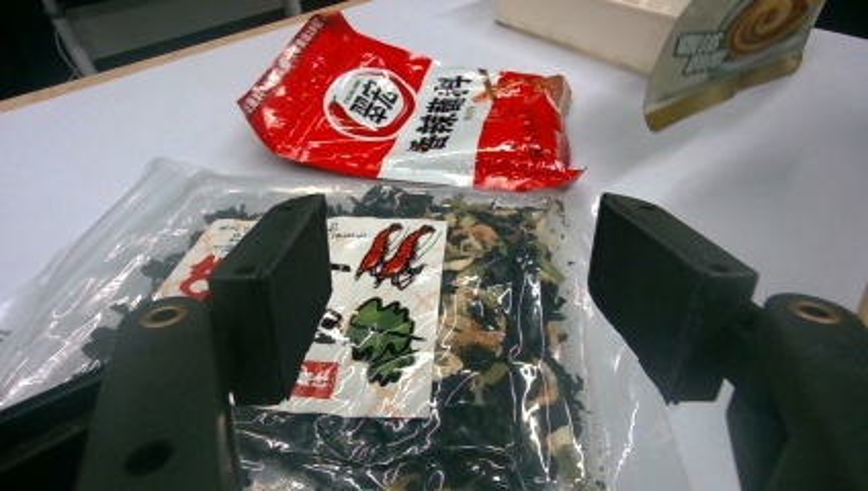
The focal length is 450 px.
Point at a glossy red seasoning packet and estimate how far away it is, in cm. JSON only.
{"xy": [357, 107], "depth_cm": 31.6}
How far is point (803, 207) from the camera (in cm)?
25.9
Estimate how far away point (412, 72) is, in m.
0.353
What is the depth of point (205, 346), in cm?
6.5
